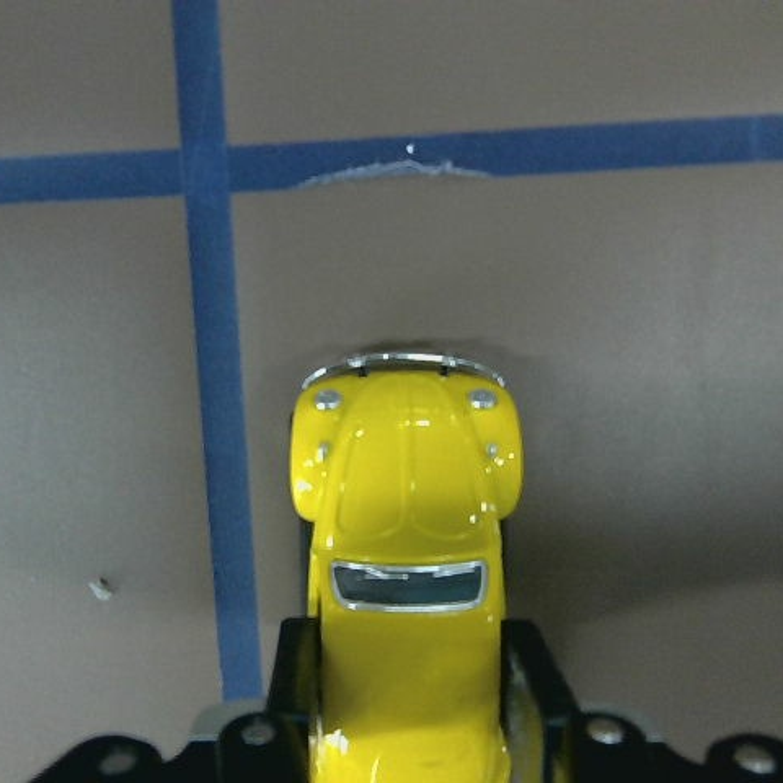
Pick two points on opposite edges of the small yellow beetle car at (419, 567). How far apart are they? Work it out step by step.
Real size ≈ 3.7 cm
Opposite edges: (310, 567), (501, 567)
Size in the image = 501 - 310 = 191 px
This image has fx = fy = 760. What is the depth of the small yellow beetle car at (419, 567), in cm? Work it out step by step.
Distance from the camera = focal length × real size / size in the image = 760 × 3.7 / 191 = 14.7 cm
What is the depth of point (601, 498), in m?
0.175
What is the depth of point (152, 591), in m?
0.181
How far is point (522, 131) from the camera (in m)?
0.164
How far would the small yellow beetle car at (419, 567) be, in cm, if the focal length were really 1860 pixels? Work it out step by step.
Distance from the camera = focal length × real size / size in the image = 1860 × 3.7 / 191 = 36.0 cm
